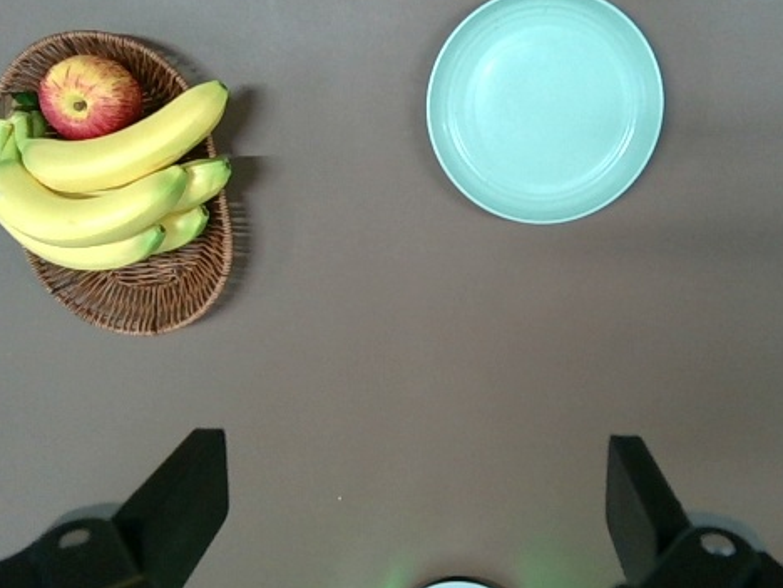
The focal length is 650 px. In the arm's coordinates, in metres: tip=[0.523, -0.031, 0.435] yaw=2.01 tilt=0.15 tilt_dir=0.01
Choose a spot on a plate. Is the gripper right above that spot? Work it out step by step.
Plate: pixel (544, 89)
Spot straight below the gripper: (475, 193)
Error right in the image ≈ 0.061 m
Error up in the image ≈ 0.088 m
Image right, in the arm's axes = (cos(yaw), sin(yaw)) = (cos(2.01), sin(2.01)) = (-0.425, 0.905)
Image up, in the arm's axes = (-sin(yaw), cos(yaw)) = (-0.905, -0.425)
Move = error right × image right + error up × image up = 0.061 × (-0.425, 0.905) + 0.088 × (-0.905, -0.425) = (-0.106, 0.018) m
Goal = tip + move = (0.523, -0.031) + (-0.106, 0.018) = (0.417, -0.013) m
Distance to move = √((-0.106)² + 0.018²) = 0.108 m
Lined up (within 0.02 m)? 0.108 ≥ 0.02, so no
